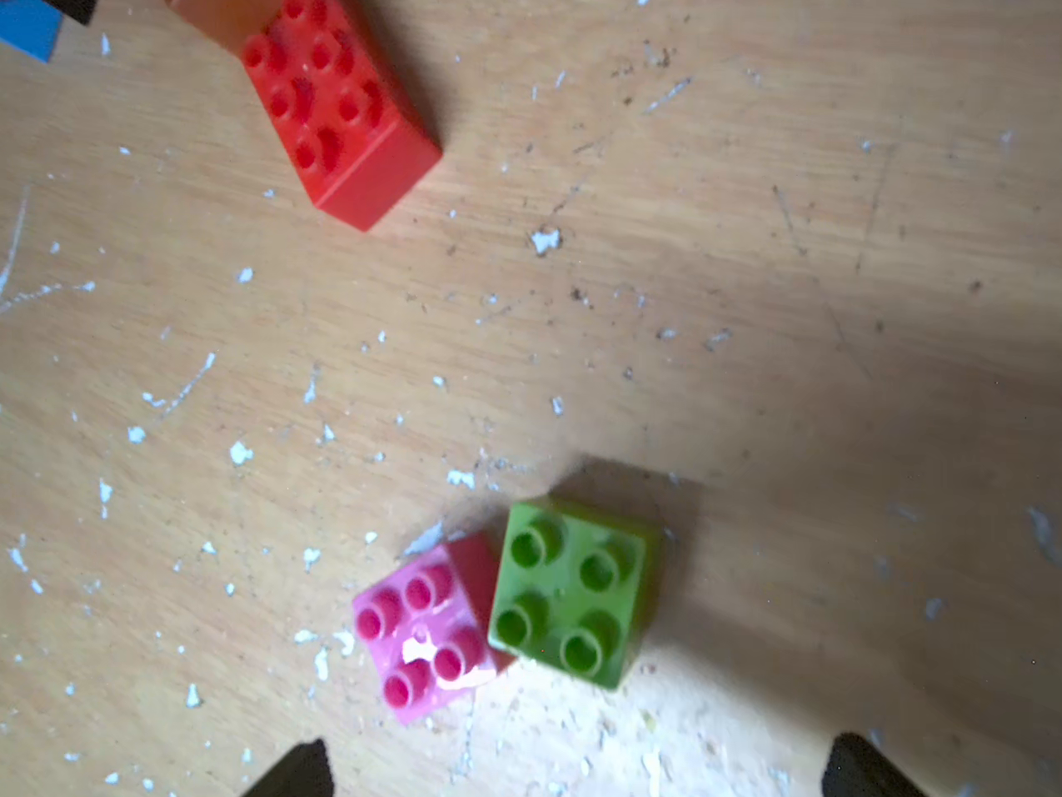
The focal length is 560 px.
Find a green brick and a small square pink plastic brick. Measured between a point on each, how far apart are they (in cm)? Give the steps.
Green brick: pixel (578, 574), depth ≈ 11.6 cm
Small square pink plastic brick: pixel (422, 616), depth ≈ 13.4 cm
Gap in the image plane ≈ 3.9 cm
Depth gap = 13.4 − 11.6 = 1.8 cm
Distance = √(gap in the image plane² + depth gap²) = √(3.9² + 1.8²) = 4.3 cm
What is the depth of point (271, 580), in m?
0.175
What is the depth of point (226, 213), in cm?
18.2
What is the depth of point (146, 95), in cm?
19.4
